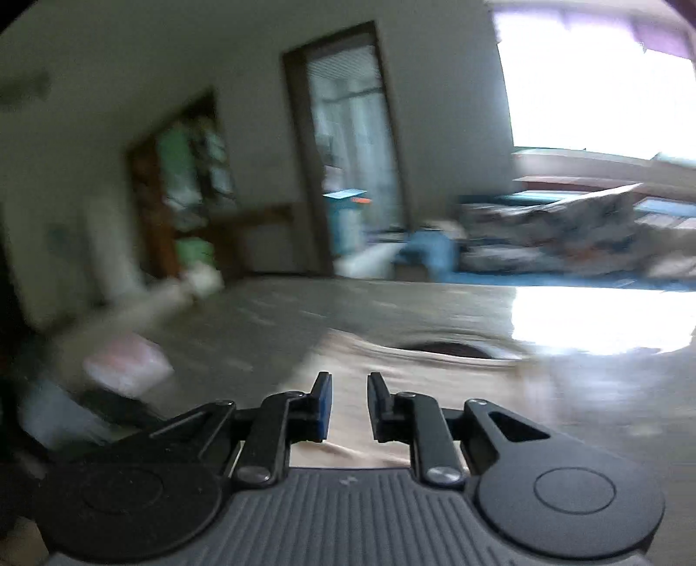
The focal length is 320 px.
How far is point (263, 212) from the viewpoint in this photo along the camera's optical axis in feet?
7.563

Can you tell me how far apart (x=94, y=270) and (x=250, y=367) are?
14.104 feet

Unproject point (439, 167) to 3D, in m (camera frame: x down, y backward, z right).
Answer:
(-0.890, -1.913, 0.574)

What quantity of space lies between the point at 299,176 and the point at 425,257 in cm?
152.7

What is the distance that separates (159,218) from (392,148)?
3361 mm

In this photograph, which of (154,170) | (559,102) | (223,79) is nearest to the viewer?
(559,102)

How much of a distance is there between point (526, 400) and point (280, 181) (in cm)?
261.3

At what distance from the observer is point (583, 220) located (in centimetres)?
137.7

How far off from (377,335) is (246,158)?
2663mm

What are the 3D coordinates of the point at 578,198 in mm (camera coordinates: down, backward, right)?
(-581, -1384, 1253)

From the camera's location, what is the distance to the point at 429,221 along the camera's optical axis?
6.114 feet

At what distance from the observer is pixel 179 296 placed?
131.53 inches

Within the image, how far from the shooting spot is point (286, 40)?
1.925 metres

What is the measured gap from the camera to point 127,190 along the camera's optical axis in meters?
3.577

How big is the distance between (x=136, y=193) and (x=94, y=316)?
1829 millimetres

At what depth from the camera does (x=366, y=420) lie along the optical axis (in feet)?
1.090

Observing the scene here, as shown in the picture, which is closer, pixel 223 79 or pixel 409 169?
pixel 409 169

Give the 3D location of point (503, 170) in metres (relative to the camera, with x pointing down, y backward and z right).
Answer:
(-0.830, -1.730, 0.946)

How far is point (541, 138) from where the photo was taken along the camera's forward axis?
201.8 cm

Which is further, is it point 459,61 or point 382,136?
point 382,136

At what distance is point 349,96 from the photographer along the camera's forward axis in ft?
12.235

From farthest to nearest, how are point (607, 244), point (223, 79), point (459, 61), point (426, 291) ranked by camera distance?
point (223, 79)
point (459, 61)
point (607, 244)
point (426, 291)
